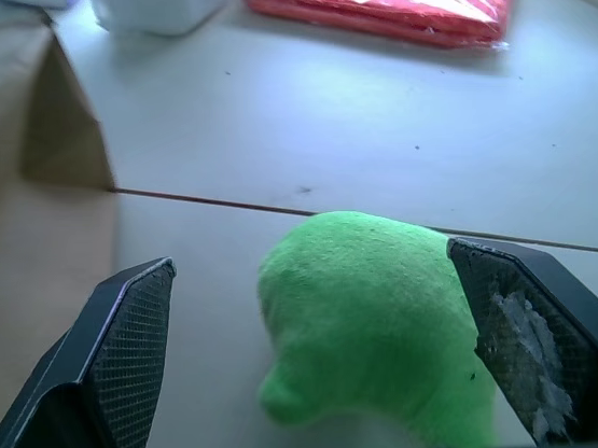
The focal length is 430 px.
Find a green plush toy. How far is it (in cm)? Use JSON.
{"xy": [369, 321], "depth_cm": 11.9}
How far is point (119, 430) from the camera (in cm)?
6.7
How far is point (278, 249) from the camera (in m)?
0.142
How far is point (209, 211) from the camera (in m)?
0.196
